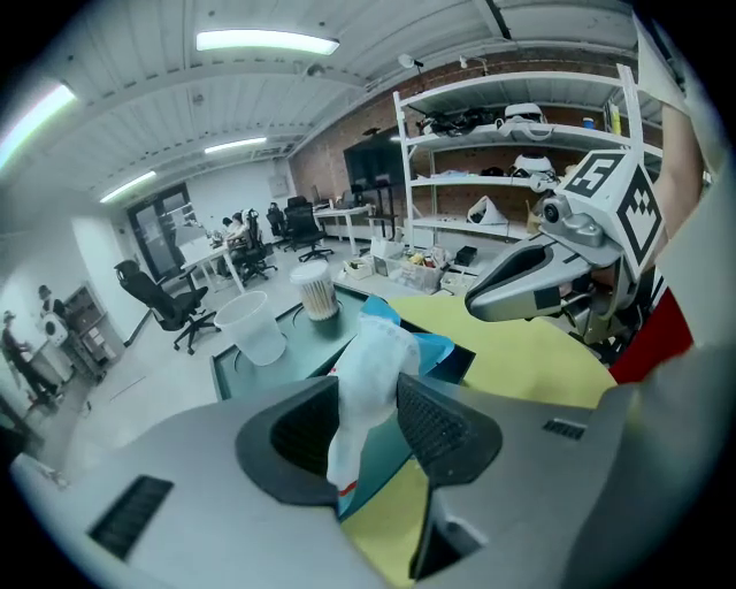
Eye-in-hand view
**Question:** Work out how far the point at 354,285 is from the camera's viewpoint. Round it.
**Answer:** 2.2 m

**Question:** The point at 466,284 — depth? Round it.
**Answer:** 1.7 m

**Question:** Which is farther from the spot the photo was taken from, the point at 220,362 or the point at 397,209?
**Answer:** the point at 397,209

